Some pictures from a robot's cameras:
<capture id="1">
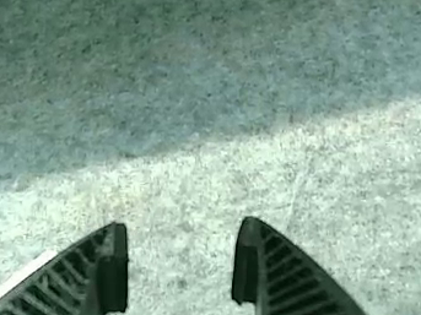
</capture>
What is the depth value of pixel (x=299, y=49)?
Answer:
22.6 cm.
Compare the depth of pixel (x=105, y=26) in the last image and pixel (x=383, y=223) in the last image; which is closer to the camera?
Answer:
Pixel (x=383, y=223) in the last image.
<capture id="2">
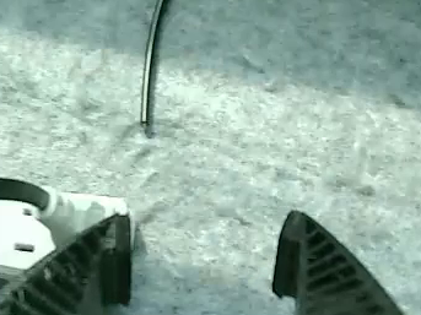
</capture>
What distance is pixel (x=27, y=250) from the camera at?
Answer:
18.2 cm from the camera.
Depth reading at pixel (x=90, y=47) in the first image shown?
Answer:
I'd say 24.5 cm.
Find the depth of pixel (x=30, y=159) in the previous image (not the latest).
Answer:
It's 21.4 cm away.
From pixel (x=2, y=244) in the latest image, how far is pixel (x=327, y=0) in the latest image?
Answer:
approx 15.3 cm
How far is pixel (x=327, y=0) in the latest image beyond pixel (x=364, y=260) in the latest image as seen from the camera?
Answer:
Around 3.2 cm deeper.
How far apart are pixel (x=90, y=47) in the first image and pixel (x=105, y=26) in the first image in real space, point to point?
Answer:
About 1.4 cm, straight-line.
